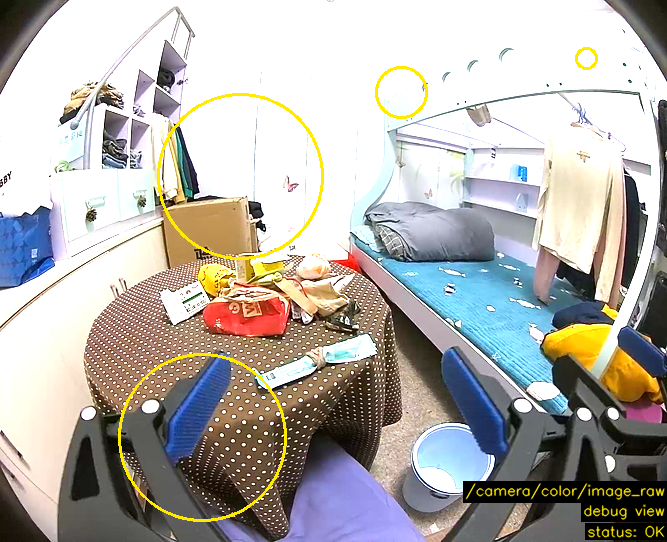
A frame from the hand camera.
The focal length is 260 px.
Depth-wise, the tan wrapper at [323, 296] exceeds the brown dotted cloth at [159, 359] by 4 inches.
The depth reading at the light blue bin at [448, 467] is 26 inches.
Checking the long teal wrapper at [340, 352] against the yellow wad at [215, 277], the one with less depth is the long teal wrapper.
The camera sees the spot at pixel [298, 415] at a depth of 9 inches.
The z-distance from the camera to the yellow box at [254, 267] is 15 inches.
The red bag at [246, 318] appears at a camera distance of 13 inches.
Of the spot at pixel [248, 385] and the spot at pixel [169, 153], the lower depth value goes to the spot at pixel [248, 385].
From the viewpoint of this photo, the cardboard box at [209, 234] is 46 inches away.
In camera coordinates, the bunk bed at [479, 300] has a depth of 42 inches.
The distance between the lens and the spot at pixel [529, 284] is 49 inches.
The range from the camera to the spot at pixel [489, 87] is 29 inches.
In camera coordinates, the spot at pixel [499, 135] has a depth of 64 inches.
